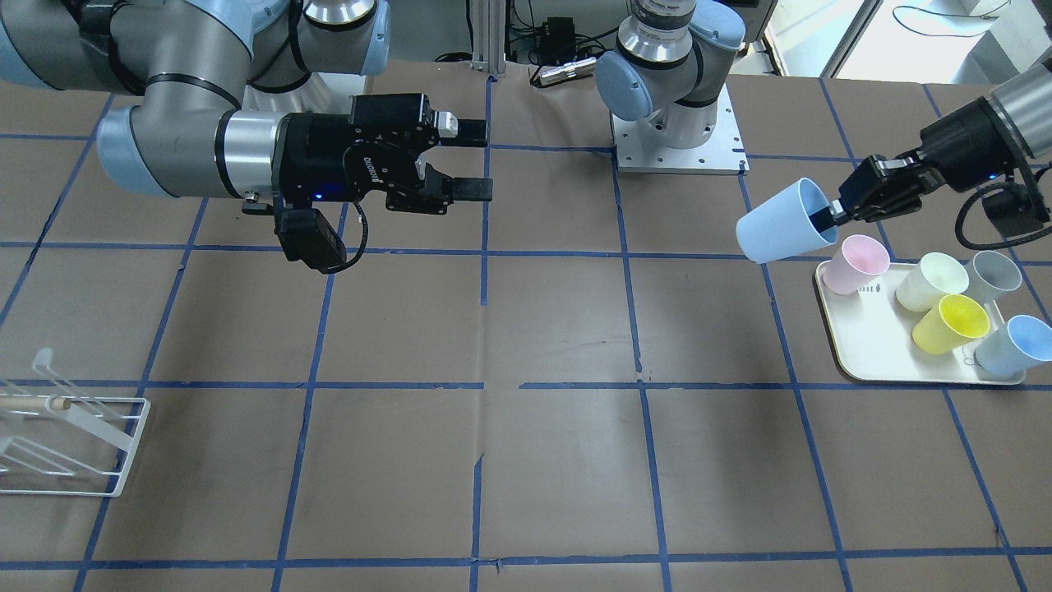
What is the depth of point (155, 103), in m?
0.472
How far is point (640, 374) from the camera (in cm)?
87.4
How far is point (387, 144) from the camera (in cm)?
46.9
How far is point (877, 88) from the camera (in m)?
1.224
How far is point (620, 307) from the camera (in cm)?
93.7
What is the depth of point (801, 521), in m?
0.776
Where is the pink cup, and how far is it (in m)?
(860, 259), 0.943 m
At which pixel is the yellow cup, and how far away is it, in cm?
(957, 320), 89.2 cm
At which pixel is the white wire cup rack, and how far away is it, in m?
(59, 437), 0.782 m
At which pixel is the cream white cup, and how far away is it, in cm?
(923, 284), 89.4 cm
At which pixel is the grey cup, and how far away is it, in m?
(990, 275), 0.931 m
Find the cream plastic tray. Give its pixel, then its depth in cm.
(870, 331), 92.7 cm
